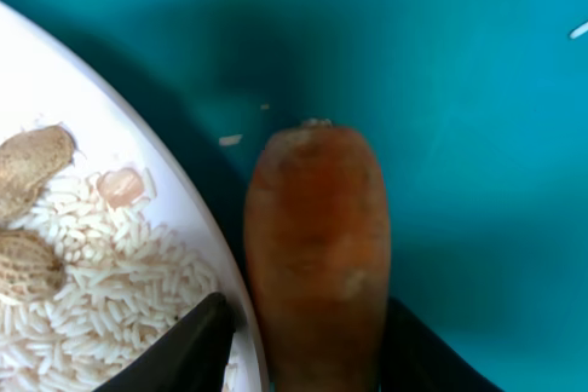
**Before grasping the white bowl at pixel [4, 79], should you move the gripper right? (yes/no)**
No.

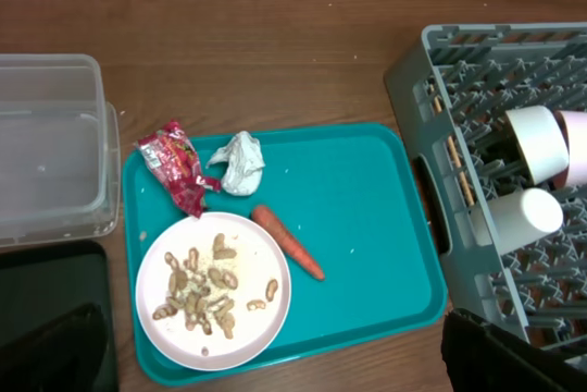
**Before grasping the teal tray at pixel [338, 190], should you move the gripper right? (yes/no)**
Yes.

